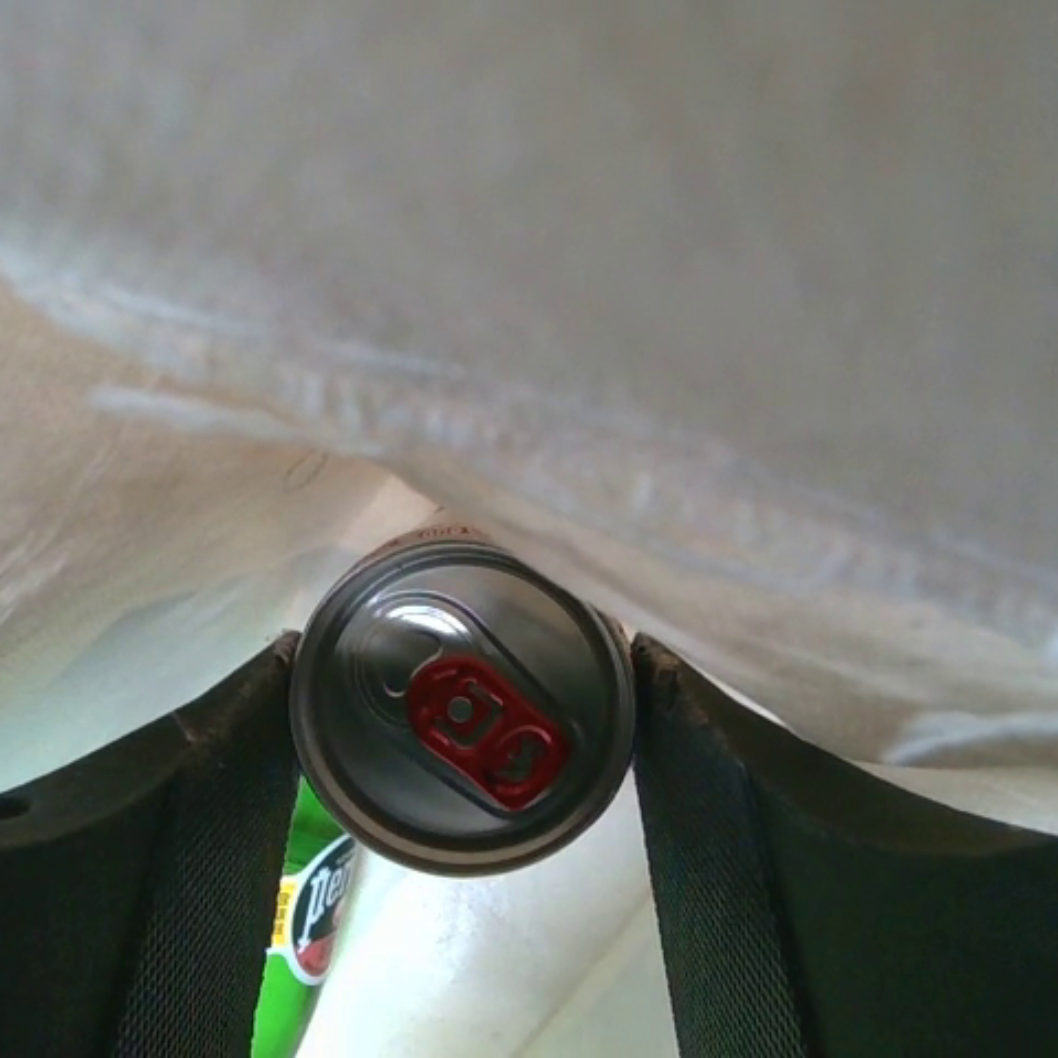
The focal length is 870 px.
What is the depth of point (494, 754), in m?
0.121
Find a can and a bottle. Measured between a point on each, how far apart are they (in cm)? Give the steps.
Can: pixel (466, 693), depth: about 11.9 cm
Bottle: pixel (309, 926), depth: about 23.0 cm
Gap across the image: about 9.3 cm
Depth gap = 23.0 - 11.9 = 11.1 cm
Total distance = sqrt(gap across the image^2 + depth gap^2) = sqrt(9.3^2 + 11.1^2) = 14.5 cm
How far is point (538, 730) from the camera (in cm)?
12.0
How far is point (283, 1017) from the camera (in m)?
0.230
